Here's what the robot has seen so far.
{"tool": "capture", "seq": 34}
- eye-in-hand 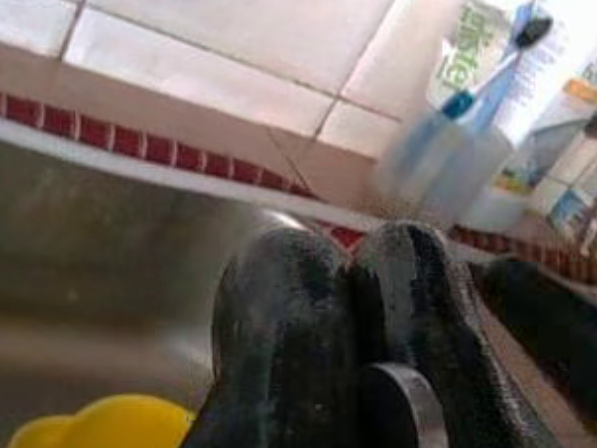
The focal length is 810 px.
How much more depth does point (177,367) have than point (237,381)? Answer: ~413 mm
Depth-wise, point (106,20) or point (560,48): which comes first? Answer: Point (106,20)
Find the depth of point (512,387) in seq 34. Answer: ~72 mm
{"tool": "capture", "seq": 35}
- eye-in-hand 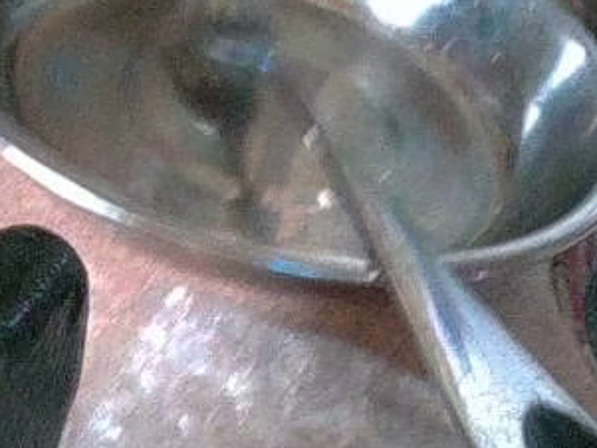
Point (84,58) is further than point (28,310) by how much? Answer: ~106 mm
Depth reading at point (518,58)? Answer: ~213 mm
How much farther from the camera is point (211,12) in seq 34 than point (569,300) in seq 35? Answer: 297 mm
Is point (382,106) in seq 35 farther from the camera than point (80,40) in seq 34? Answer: No
